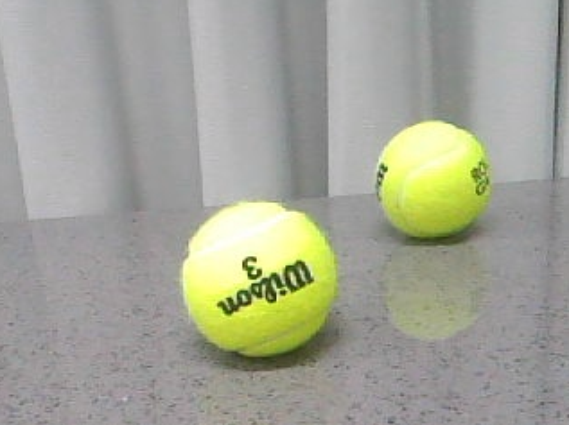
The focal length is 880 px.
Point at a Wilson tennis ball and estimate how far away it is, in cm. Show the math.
Position in the image: (259, 278)
Edges: (259, 201), (259, 357)
Size in the image = 357 − 201 = 156 px
Actual size ≈ 6.9 cm
Depth = focal length × actual size ÷ size in the image = 880 × 6.9 ÷ 156 = 38.9 cm
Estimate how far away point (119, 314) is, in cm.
47.9
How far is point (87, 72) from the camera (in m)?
0.64
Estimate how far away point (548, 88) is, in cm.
63.1
